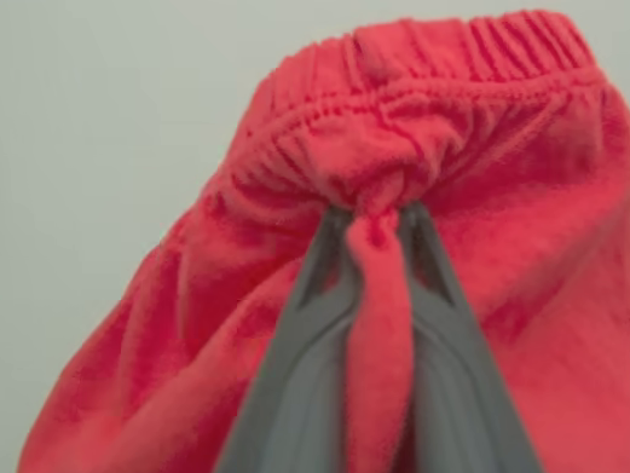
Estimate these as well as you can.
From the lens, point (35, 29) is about 46.7cm away.
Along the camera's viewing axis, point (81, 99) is 48.1cm out.
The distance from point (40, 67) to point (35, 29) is 2.9cm.
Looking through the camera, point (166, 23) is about 45.1cm away.
